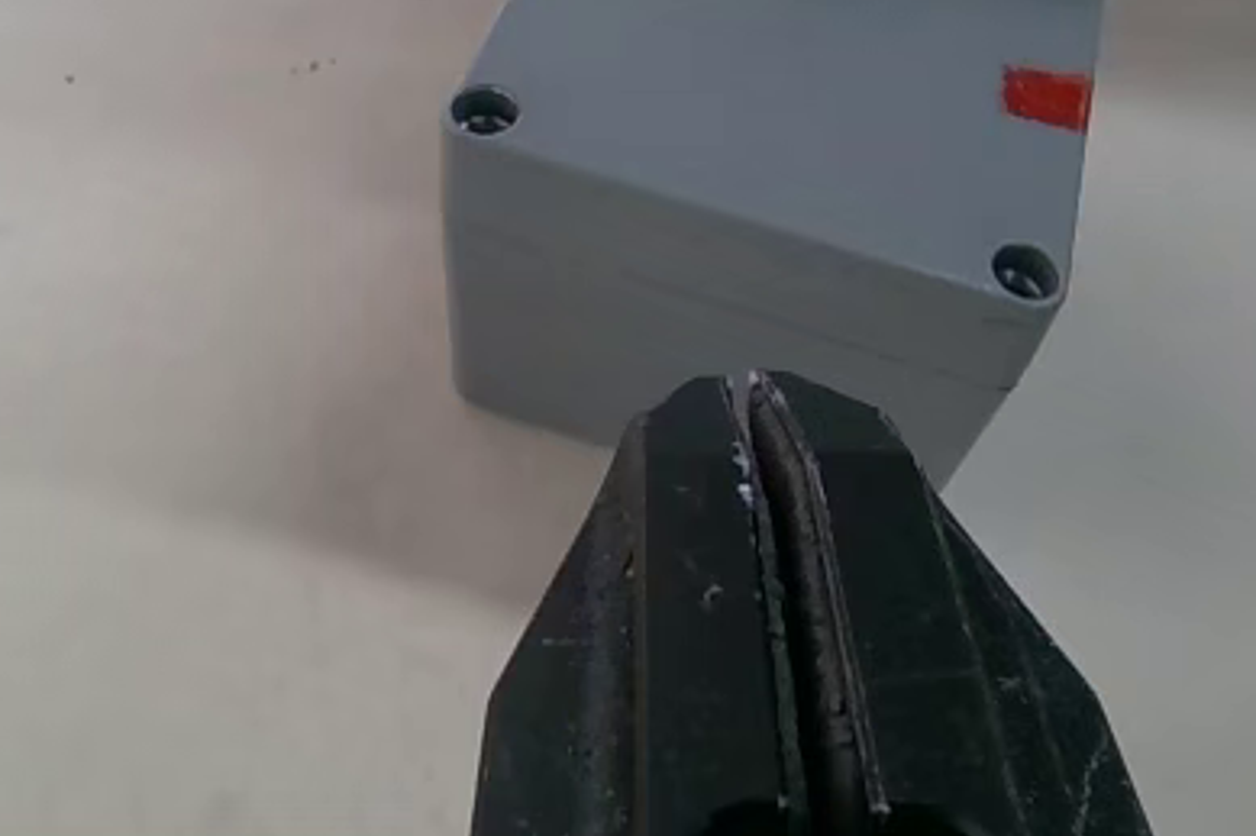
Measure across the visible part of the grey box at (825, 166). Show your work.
Real size ≈ 6.8 cm
Endpoints: (473, 71), (1074, 233)
Size in pixels = sqrt((1074 - 473)^2 + (233 - 71)^2) = 622 px
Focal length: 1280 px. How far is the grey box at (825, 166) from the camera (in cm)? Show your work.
Distance = focal length * real size / size in pixels = 1280 * 6.8 / 622 = 14.0 cm
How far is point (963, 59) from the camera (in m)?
0.152
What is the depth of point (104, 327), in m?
0.186
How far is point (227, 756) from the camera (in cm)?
15.4
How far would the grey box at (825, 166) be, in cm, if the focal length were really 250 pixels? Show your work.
Distance = focal length * real size / size in pixels = 250 * 6.8 / 622 = 2.7 cm
